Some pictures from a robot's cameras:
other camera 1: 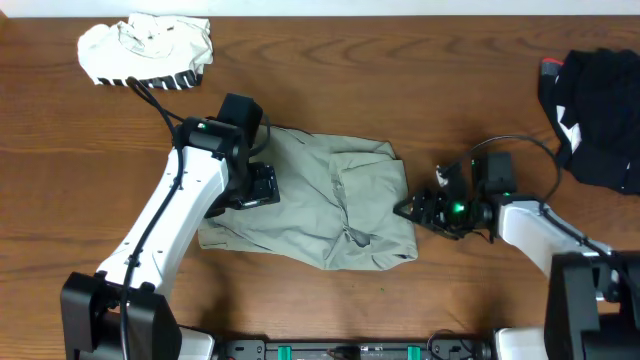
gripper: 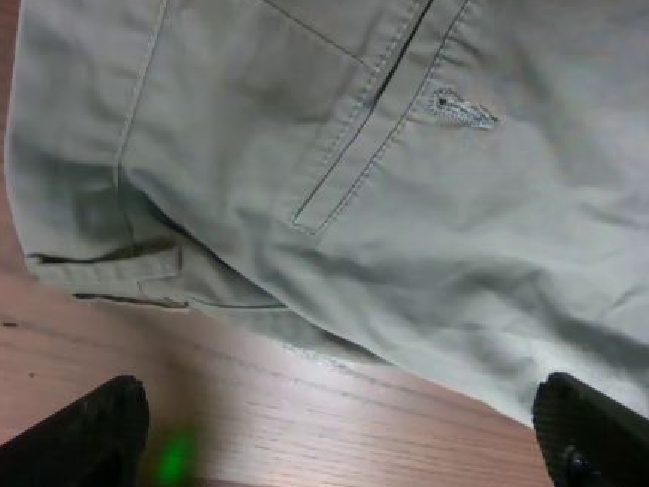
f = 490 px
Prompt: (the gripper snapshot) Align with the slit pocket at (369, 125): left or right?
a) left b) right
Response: b)

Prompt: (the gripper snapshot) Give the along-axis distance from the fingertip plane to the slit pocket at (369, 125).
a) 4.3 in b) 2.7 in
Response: a)

